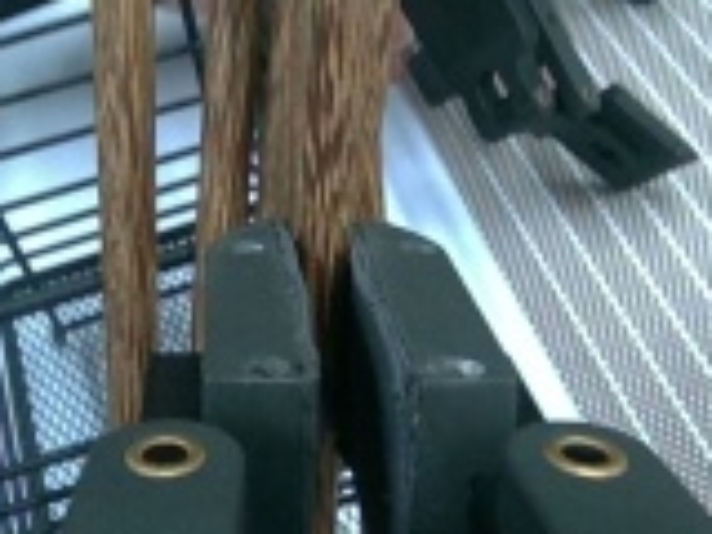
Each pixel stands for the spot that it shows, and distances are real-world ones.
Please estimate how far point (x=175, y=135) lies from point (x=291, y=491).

roughly 10.7 inches

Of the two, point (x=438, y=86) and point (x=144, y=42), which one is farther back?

point (x=438, y=86)

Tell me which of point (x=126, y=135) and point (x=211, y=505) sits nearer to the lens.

point (x=211, y=505)

